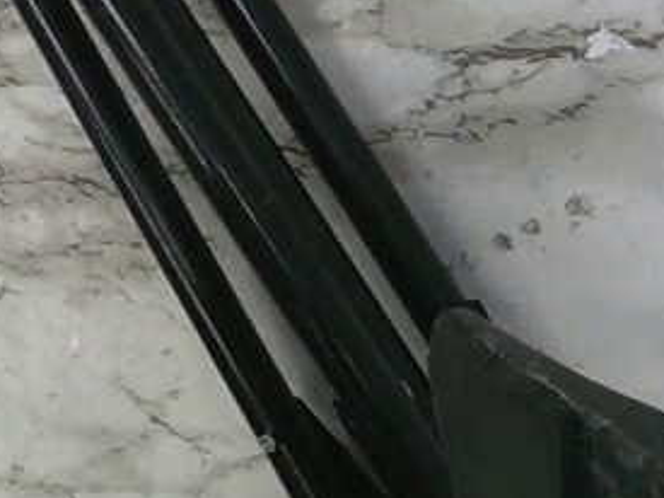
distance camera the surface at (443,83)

Roughly 23.5 centimeters.

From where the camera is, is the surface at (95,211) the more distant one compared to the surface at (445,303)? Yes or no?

Yes.

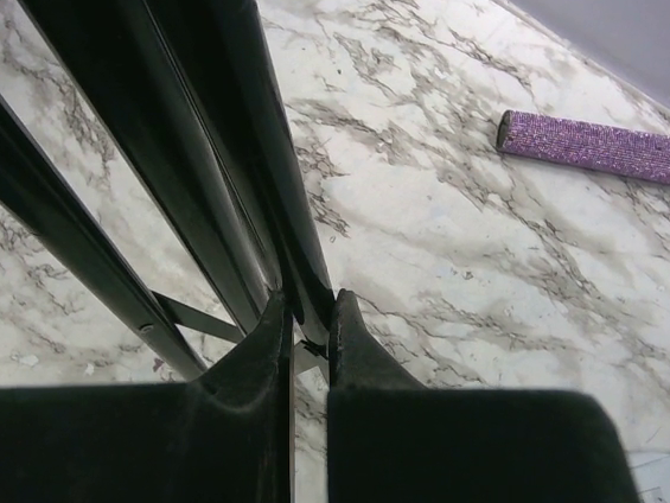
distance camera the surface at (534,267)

Roughly 38.3 centimeters.

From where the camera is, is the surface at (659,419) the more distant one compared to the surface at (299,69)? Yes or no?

No.

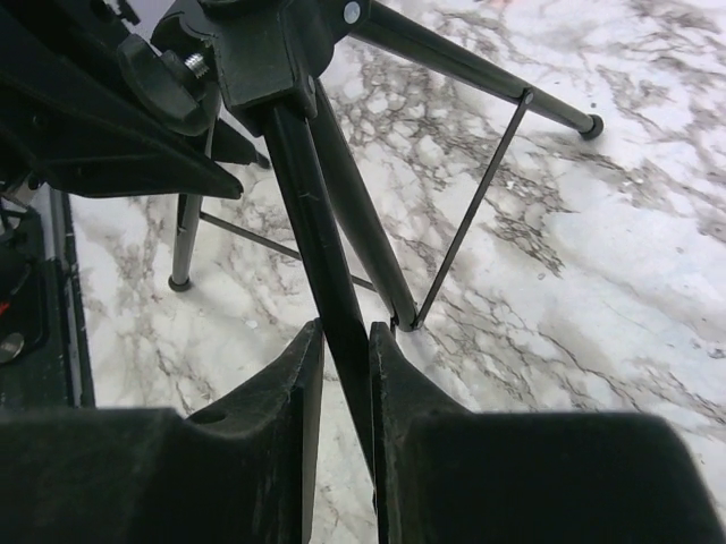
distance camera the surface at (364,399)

Roughly 14.1 centimeters.

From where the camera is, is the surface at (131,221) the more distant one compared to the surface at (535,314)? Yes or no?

Yes.

